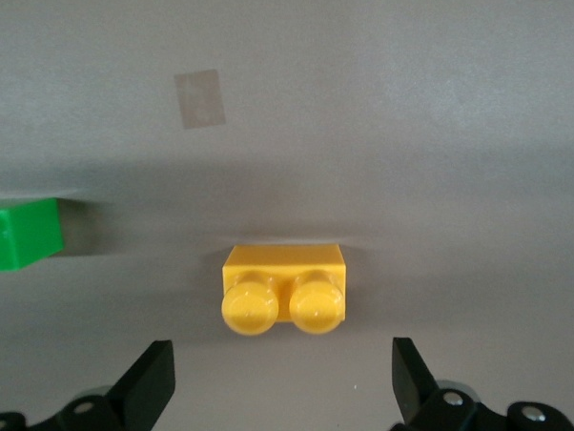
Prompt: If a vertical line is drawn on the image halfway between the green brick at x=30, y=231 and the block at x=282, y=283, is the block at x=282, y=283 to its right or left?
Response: Right

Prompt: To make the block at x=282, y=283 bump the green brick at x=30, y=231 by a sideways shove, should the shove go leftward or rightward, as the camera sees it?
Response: Leftward

